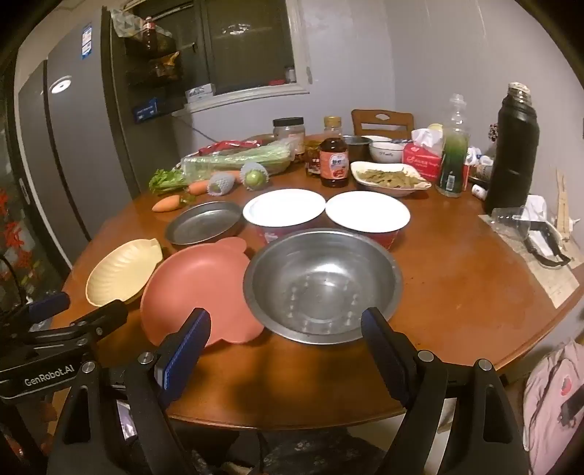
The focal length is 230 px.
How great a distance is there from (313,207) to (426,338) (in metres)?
0.207

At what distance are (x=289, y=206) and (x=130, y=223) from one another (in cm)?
41.2

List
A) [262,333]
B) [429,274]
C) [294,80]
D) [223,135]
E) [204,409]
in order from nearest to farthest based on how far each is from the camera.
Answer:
[204,409]
[262,333]
[429,274]
[294,80]
[223,135]

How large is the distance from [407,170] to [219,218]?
1.428 ft

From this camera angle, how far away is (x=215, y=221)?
0.385m

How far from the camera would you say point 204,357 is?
186mm

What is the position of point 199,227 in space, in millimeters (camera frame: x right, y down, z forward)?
(-157, -40, 376)

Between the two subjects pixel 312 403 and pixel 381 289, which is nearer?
pixel 312 403

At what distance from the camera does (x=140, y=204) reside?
542 mm

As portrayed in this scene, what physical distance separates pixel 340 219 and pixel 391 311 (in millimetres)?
129

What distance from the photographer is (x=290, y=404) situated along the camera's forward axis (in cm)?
14.7

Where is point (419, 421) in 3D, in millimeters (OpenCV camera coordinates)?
(37, 48, 42)

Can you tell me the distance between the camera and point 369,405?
0.138 m

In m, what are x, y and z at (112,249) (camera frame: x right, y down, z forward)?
(-0.365, -0.002, 0.363)

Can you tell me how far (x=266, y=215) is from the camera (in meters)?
0.288

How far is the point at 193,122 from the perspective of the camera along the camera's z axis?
1240 mm

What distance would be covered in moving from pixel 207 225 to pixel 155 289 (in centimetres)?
17.2

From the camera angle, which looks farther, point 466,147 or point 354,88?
point 354,88

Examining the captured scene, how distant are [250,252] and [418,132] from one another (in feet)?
1.656

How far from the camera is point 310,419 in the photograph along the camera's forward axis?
0.135 m

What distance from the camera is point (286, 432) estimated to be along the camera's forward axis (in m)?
0.132

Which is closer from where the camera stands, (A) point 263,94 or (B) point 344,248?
(B) point 344,248

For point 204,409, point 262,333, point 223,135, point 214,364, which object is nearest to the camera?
point 204,409
